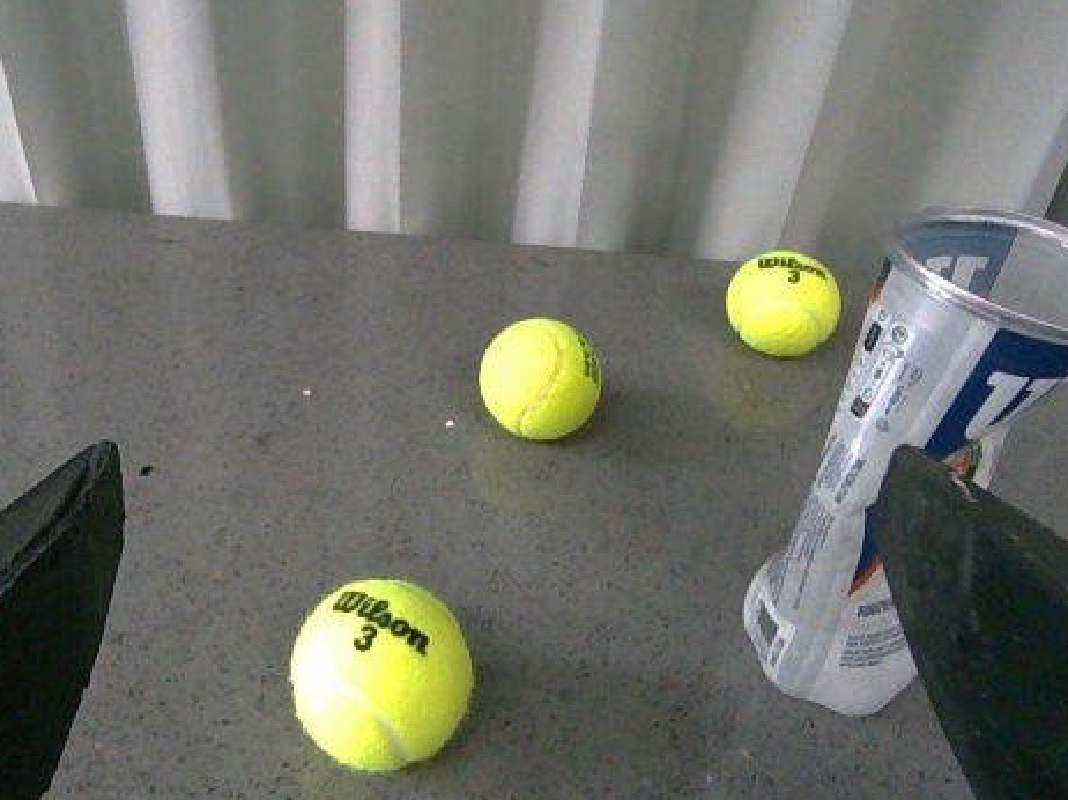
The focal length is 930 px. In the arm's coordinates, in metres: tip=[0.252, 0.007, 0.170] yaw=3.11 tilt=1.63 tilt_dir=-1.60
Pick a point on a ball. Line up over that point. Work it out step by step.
Ball: at (382, 673)
Going straight down, the gripper lands: below the image
Error right in the image: about -0.013 m
Error up in the image: about 0.150 m
Image right, in the arm's axes = (cos(yaw), sin(yaw)) = (cos(3.11), sin(3.11)) = (-1.000, 0.032)
Image up, in the arm's axes = (-sin(yaw), cos(yaw)) = (-0.032, -1.000)
Move = error right * image right + error up * image up = -0.013 * (-1.000, 0.032) + 0.150 * (-0.032, -1.000) = (0.008, -0.150) m
Target = tip + move = (0.252, 0.007) + (0.008, -0.150) = (0.260, -0.143) m
Distance to move = sqrt(0.008^2 + (-0.150)^2) = 0.150 m
Lined up already (within 0.02 m)? 0.150 >= 0.02, so no
